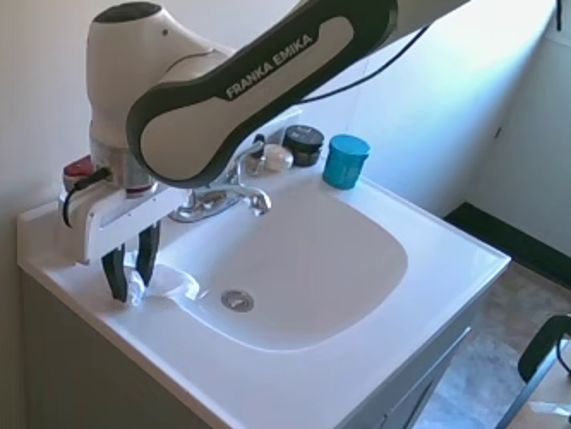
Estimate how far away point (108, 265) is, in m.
0.826
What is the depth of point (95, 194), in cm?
73.8
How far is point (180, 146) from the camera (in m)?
0.598
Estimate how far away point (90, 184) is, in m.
0.729
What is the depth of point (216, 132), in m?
0.592
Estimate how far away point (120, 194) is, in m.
0.757
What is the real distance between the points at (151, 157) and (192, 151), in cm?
3.9
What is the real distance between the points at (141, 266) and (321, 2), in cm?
44.1
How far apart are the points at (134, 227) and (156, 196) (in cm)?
4.7
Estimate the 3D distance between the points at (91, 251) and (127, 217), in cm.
6.3
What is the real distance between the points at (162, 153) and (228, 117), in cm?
6.8
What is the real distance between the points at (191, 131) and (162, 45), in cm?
12.7
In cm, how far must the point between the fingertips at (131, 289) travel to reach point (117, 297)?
3.2
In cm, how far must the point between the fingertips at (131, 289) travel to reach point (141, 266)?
3.3
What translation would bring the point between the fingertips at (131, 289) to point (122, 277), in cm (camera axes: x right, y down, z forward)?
-0.7, -1.3, -4.9
